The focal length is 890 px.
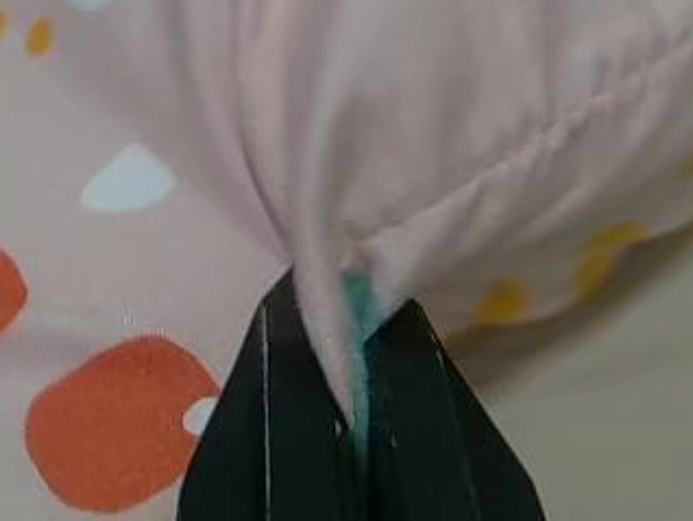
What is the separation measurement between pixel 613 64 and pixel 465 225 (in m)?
0.026

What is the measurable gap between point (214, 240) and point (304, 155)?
0.031 m

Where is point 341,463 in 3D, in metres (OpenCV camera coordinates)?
(-0.001, 0.017, 0.078)

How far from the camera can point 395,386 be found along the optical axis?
82 millimetres

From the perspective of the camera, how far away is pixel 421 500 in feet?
0.241

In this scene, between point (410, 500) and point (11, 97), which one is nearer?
point (410, 500)

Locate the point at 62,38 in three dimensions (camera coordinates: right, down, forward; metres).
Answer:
(-0.049, -0.038, 0.146)

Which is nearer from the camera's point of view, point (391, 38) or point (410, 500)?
point (410, 500)

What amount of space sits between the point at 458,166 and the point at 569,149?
0.048 feet

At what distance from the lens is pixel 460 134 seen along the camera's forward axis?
0.099 metres

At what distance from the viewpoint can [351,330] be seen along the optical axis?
8.7 centimetres

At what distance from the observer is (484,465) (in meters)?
0.079

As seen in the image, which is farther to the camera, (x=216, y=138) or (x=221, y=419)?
(x=216, y=138)

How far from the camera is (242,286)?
0.387 ft

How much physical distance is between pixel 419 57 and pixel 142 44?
5.2 centimetres

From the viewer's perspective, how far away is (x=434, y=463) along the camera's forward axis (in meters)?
0.076

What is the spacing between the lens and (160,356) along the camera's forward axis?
12.2 cm

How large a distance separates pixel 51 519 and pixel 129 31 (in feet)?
0.236

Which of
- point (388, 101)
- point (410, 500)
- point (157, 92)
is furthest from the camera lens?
point (157, 92)

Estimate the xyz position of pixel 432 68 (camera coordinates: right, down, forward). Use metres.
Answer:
(0.009, -0.021, 0.099)

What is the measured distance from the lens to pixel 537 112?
0.335 feet

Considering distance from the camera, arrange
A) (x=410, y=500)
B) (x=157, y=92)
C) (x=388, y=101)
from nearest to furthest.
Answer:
1. (x=410, y=500)
2. (x=388, y=101)
3. (x=157, y=92)
